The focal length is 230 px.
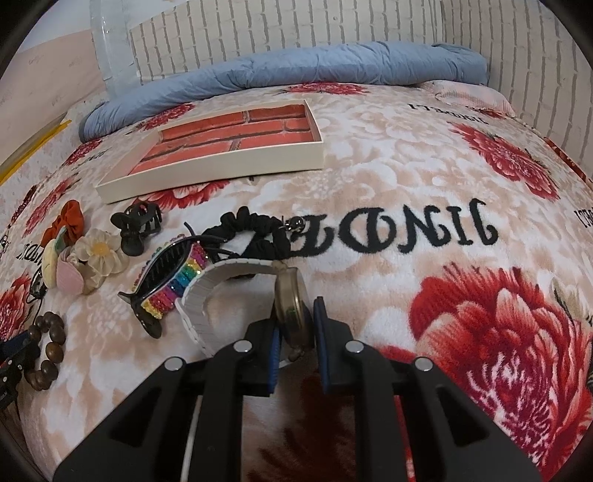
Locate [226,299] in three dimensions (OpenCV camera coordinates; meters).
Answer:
(-0.046, 0.036, 0.141)

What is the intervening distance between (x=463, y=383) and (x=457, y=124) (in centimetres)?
52.7

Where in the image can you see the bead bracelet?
(48, 349)

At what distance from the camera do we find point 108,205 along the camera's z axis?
0.25 metres

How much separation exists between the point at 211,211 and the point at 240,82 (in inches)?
29.15

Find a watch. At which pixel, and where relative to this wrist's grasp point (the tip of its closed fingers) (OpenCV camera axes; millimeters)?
(291, 300), offset (-4, -12, -35)

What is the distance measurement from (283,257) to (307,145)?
131 millimetres

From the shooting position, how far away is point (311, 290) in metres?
0.14

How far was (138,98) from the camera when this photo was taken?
0.67 m

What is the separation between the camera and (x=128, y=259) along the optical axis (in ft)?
0.57

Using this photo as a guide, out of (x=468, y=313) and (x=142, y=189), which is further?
(x=142, y=189)

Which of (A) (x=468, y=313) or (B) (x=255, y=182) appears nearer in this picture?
(A) (x=468, y=313)

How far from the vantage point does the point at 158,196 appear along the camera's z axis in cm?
24.6

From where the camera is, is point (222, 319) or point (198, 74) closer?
point (222, 319)

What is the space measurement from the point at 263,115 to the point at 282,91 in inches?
12.05

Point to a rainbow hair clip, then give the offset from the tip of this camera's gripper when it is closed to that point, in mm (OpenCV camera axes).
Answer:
[174,281], offset (-77, -13, -5)

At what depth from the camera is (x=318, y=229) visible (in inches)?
7.13

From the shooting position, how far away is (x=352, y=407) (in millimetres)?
83

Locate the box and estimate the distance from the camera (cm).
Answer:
[211,171], 23.9 cm

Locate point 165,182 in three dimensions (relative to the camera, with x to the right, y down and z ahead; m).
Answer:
(-0.164, -0.075, 0.242)

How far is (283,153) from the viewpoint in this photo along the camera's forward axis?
0.757 ft

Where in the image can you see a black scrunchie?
(259,232)
